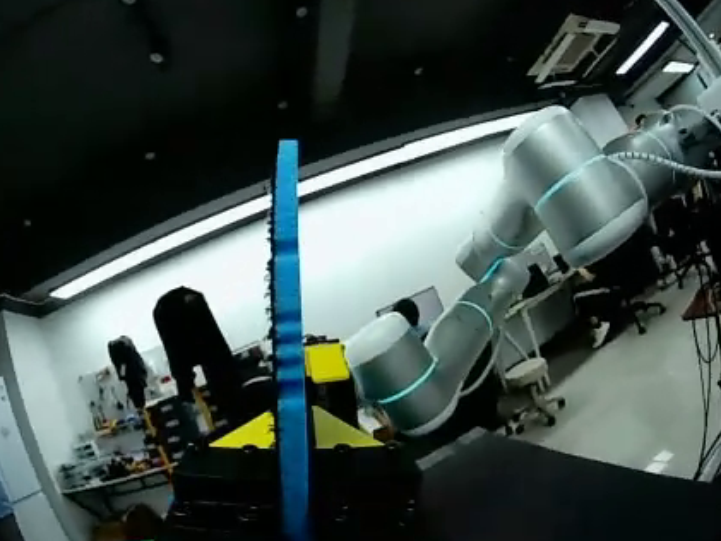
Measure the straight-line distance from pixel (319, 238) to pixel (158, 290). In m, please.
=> 1.61 m
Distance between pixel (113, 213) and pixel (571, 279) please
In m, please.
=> 4.50 m
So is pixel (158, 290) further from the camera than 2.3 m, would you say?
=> Yep
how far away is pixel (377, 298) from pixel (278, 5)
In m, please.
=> 2.54 m
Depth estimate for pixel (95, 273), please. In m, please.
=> 2.58 m
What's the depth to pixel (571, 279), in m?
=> 3.27 m
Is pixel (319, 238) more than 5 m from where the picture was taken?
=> Nope
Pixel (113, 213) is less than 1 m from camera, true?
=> Nope
